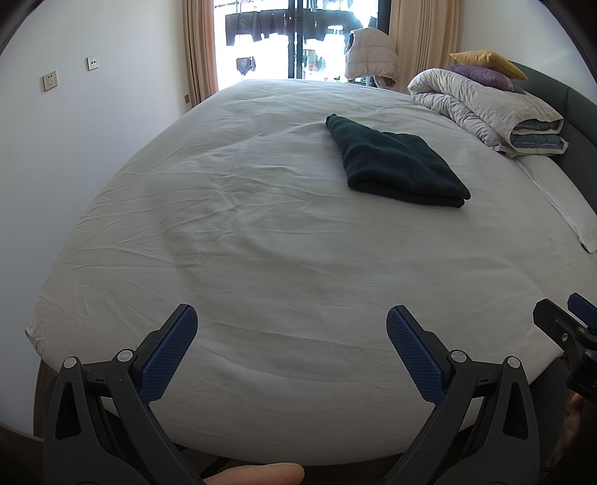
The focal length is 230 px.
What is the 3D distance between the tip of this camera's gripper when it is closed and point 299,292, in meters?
0.084

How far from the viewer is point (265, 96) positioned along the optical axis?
0.812 meters

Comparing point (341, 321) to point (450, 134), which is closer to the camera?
point (341, 321)

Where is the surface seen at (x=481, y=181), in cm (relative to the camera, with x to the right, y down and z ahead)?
(48.9, -15.9, 44.3)

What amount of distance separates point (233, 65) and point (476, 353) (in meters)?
3.776

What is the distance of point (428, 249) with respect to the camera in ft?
0.852

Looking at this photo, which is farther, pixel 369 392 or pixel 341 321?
pixel 341 321

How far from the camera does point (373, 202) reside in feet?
1.035

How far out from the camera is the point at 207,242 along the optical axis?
0.248 meters

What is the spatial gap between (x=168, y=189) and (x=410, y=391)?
15.64 inches

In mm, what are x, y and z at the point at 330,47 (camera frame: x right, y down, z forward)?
(487, -2674, 2318)

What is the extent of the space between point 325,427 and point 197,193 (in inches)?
12.61

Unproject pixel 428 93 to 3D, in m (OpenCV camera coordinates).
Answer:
(0.883, -0.978, 1.097)

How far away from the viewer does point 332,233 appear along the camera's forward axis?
268mm

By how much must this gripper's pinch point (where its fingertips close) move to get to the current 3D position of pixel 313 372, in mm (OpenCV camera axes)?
(15, 69, 33)

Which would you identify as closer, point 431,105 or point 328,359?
point 328,359

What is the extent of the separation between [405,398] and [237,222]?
0.841ft

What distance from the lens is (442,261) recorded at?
247 millimetres

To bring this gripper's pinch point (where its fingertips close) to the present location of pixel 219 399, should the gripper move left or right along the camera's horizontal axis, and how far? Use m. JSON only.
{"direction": "left", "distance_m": 0.059}

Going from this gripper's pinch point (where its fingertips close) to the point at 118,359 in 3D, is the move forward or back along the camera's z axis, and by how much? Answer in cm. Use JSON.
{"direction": "back", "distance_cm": 7.6}

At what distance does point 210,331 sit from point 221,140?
0.400 meters

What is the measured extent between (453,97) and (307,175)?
4.174 ft

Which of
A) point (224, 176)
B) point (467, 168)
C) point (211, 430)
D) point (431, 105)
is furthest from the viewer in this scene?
point (431, 105)

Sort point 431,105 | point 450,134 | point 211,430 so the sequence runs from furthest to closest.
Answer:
point 431,105
point 450,134
point 211,430

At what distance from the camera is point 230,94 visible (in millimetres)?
823

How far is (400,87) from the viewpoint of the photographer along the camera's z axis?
176.9cm

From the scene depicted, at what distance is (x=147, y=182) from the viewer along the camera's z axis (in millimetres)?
332
